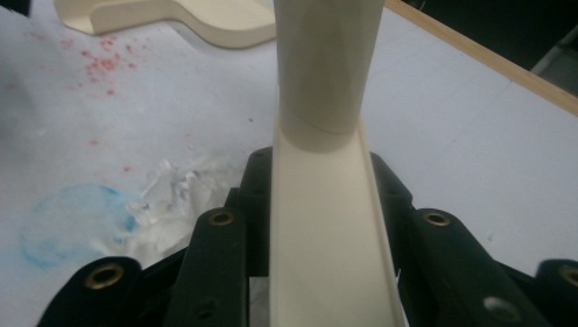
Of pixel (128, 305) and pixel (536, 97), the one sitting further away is pixel (536, 97).
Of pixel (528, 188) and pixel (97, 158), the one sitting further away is pixel (528, 188).
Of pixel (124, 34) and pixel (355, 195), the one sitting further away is pixel (124, 34).
